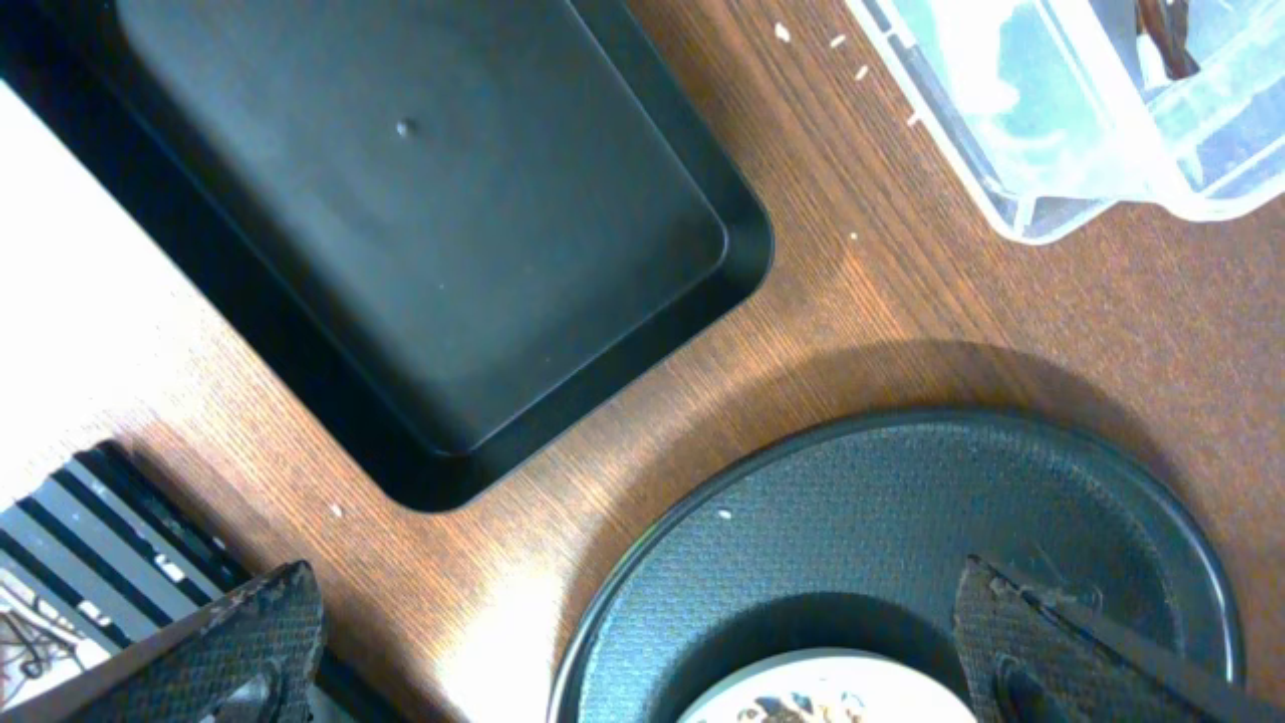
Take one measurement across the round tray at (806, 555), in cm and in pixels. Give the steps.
Physical size ~ 30.3 cm
Opposite edges: (610, 578), (1203, 538)
Apparent size = sqrt((1203 - 610)**2 + (578 - 538)**2) = 594 px
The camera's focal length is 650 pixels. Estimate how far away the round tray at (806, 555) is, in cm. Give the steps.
Distance from the camera = focal length * physical size / apparent size = 650 * 30.3 / 594 = 33.2 cm
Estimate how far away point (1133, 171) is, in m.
0.199
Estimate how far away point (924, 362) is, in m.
0.313
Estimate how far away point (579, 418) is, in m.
0.284
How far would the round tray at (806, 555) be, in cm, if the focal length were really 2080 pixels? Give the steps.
Distance from the camera = focal length * physical size / apparent size = 2080 * 30.3 / 594 = 106.1 cm
